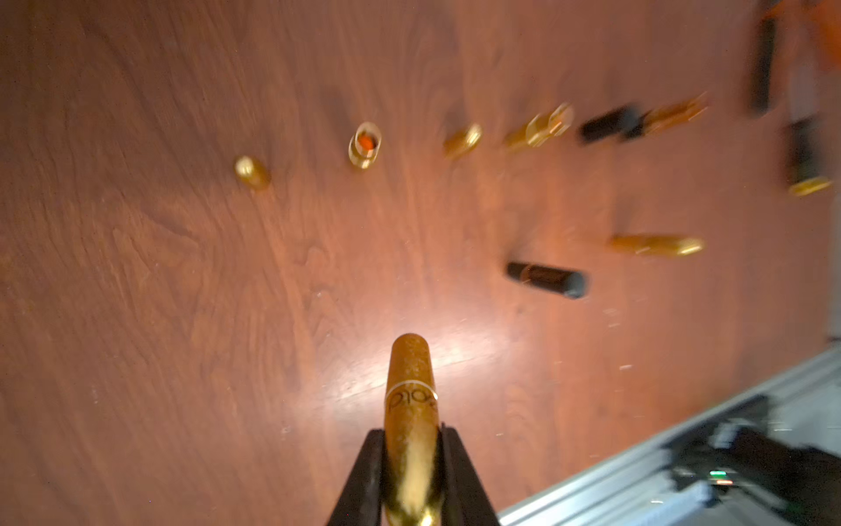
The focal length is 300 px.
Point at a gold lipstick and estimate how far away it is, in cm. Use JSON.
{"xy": [413, 495], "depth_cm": 7.3}
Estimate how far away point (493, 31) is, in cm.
25.9
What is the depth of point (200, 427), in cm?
23.3
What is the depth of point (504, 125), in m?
0.272
